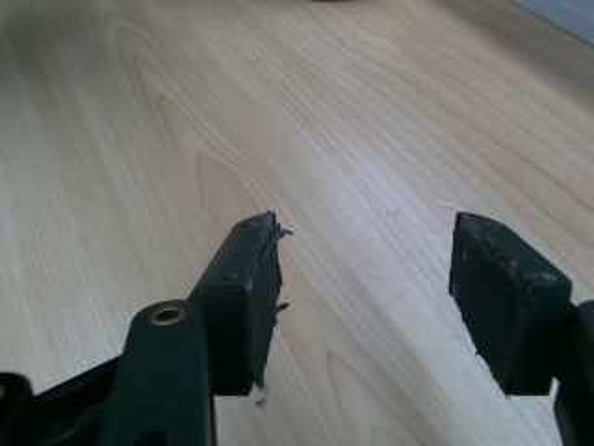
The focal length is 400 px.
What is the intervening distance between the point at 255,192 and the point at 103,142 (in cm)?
10.6

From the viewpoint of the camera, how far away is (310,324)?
16.7 centimetres

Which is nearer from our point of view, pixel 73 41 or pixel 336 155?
pixel 336 155

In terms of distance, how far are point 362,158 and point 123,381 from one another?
0.16 m

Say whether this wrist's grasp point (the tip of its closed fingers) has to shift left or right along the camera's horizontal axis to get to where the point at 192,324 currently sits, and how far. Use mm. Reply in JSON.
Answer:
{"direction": "left", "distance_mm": 36}

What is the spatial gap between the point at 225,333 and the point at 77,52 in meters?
0.30

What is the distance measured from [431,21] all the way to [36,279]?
0.26 m

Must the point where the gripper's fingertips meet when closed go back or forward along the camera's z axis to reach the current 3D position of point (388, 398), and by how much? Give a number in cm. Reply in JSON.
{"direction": "forward", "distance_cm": 3.6}

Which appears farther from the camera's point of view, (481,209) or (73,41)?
(73,41)

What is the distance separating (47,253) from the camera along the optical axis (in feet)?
0.70

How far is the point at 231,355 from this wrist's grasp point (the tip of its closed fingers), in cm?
5.1

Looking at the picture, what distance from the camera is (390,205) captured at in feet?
0.61

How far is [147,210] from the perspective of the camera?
214 mm

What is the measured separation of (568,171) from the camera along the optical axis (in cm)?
17.3

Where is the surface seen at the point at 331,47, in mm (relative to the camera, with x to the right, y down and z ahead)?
(22, -107, 245)

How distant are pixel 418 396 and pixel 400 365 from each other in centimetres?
1.3

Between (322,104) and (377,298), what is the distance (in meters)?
0.12

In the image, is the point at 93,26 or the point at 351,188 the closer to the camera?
the point at 351,188

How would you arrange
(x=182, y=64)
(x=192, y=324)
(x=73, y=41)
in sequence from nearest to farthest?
1. (x=192, y=324)
2. (x=182, y=64)
3. (x=73, y=41)

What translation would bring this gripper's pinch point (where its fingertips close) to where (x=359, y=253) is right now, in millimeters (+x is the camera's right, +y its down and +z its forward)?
(9, 7, 66)

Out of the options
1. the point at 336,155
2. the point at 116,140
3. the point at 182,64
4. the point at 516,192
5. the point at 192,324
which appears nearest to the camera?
the point at 192,324

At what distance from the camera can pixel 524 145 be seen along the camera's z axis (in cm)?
18.5

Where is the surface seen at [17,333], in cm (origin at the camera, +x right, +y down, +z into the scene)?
(-12.7, 5.1, 19.6)

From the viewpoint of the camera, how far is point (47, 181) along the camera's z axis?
24.0cm

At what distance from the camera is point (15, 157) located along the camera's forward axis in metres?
0.26

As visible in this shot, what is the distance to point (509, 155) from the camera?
0.18m

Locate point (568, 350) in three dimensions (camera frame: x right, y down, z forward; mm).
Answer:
(48, 23, 67)
